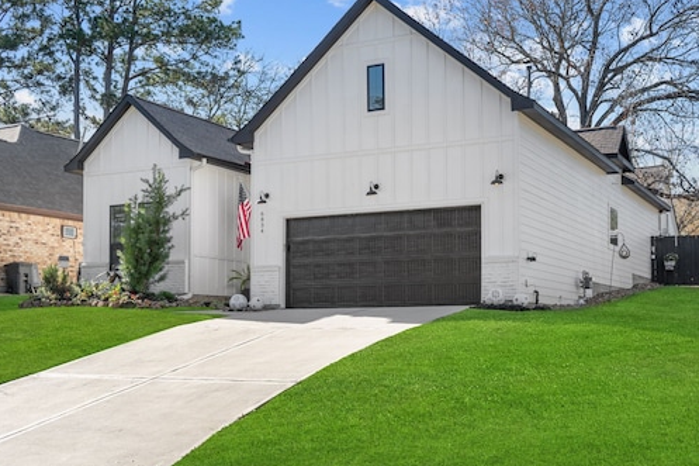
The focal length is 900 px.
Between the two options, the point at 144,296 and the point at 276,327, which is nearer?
the point at 276,327

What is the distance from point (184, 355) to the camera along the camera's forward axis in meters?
13.4

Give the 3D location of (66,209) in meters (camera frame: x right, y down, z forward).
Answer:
(-8.99, -0.76, 28.81)

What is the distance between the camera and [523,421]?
27.0ft

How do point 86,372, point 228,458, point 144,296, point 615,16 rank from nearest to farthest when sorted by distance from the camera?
1. point 228,458
2. point 86,372
3. point 144,296
4. point 615,16

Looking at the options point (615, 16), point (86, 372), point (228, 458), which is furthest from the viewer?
point (615, 16)

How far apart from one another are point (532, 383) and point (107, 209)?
16391 millimetres

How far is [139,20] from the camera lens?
1613 inches

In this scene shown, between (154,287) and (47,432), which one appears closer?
(47,432)

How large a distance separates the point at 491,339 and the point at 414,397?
2985 mm

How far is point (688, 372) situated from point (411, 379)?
119 inches

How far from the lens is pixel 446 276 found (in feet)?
58.4

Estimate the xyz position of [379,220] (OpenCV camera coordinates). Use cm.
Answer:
(61, -26, 1860)

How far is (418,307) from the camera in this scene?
695 inches

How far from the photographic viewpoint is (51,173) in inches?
1188

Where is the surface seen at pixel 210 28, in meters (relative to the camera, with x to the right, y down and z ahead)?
(-6.35, -9.31, 40.94)

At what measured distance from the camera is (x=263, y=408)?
968cm

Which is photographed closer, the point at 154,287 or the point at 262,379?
the point at 262,379

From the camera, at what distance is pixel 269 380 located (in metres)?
11.1

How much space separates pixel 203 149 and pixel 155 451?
14576mm

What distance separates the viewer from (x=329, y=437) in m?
8.35

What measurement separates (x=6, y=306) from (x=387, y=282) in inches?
365

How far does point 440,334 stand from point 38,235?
18.5 metres
